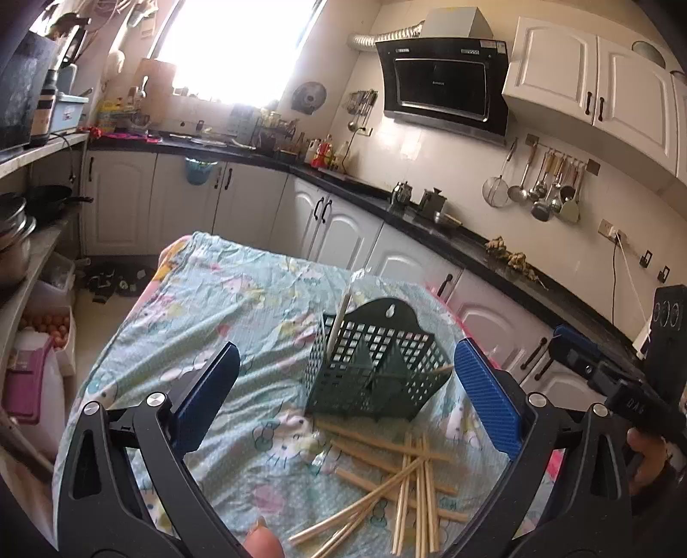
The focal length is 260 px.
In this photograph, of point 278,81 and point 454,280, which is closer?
point 454,280

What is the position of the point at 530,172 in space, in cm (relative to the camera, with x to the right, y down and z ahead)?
(95.4, -51.5, 102.4)

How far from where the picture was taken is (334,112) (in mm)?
2012

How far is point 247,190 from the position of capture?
1447mm

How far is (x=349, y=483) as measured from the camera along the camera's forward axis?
0.23 metres

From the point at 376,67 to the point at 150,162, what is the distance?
184.7 cm

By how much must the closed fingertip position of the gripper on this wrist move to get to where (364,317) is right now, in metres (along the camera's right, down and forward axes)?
(0.028, 0.022, 0.209)

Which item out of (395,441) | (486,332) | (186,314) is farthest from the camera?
(486,332)

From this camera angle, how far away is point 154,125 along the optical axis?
121.9 cm

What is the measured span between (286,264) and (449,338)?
1.504 feet

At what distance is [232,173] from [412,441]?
4.862ft

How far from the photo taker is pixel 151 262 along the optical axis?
1.24 m

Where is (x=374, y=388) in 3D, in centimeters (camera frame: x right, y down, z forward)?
(3.9, 14.3, 30.6)

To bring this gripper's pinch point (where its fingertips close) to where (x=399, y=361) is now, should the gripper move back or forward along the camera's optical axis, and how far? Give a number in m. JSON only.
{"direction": "forward", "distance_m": 0.198}

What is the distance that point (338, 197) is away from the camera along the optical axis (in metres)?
1.26

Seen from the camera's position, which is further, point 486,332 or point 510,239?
point 510,239

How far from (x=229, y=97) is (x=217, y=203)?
35.80 inches

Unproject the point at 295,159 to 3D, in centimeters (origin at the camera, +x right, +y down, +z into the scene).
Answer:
(-35.3, -83.8, 180.7)

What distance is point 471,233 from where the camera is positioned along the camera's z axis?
128.6 centimetres

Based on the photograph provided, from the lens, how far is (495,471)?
0.904 feet

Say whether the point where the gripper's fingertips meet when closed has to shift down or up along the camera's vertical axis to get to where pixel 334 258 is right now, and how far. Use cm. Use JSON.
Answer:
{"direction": "up", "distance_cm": 10.8}

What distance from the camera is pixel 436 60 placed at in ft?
3.42

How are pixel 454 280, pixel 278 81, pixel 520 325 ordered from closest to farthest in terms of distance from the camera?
pixel 520 325 → pixel 454 280 → pixel 278 81

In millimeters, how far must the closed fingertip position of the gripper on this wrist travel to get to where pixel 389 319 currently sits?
227

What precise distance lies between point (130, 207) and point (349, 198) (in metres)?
1.15

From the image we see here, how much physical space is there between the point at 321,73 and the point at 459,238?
1805 millimetres

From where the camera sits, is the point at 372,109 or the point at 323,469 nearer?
the point at 323,469
